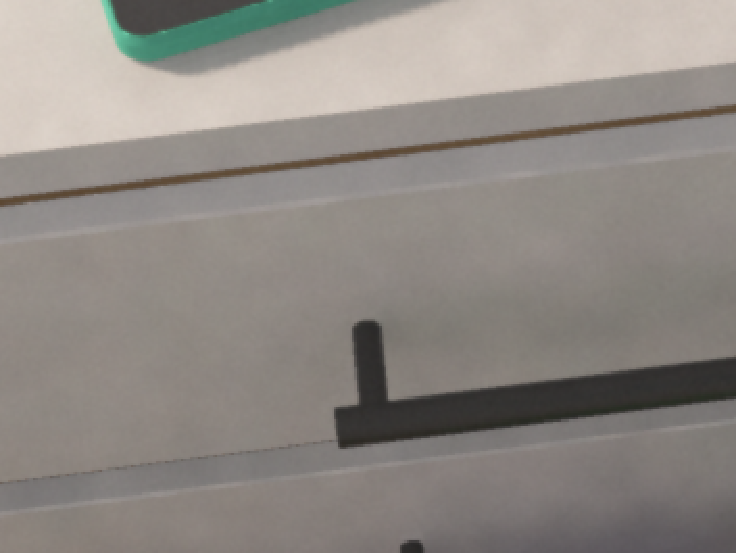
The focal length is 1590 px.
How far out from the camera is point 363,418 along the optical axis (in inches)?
15.95

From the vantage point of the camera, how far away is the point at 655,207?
395 millimetres

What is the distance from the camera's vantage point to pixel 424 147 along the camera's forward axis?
0.536 m

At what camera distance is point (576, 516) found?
1.717 feet

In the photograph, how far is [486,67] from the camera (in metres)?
0.381

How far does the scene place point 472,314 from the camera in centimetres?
42.6
